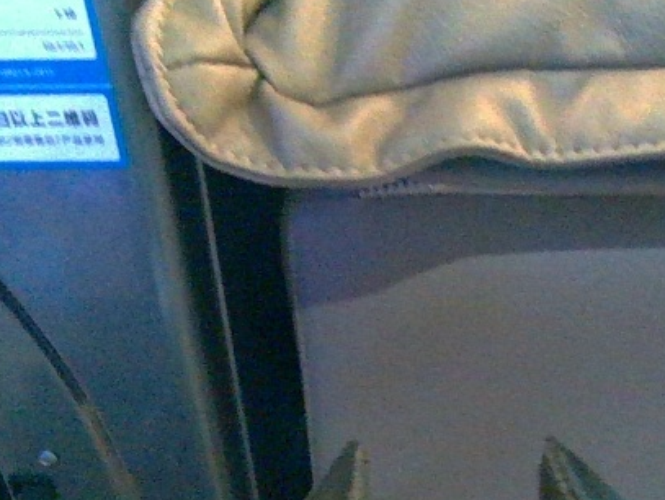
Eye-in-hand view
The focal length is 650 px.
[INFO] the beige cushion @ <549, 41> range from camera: 7.3 inches.
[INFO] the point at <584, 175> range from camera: 8.3 inches.
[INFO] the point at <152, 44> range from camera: 6.7 inches.
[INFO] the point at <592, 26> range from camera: 7.2 inches.
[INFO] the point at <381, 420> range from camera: 10.8 inches.
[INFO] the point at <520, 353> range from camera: 9.8 inches.
